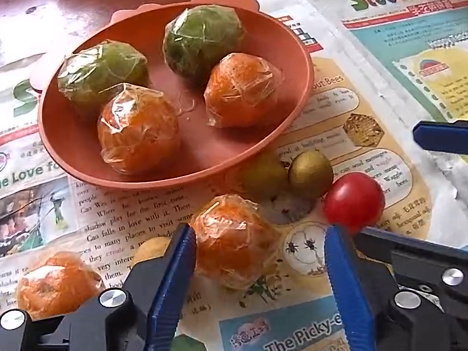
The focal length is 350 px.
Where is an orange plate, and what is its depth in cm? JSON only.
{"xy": [209, 149], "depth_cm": 18.5}
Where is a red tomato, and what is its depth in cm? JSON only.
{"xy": [354, 200], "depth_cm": 15.1}
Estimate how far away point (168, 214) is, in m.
0.165
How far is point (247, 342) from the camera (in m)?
0.134
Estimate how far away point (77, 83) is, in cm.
16.0
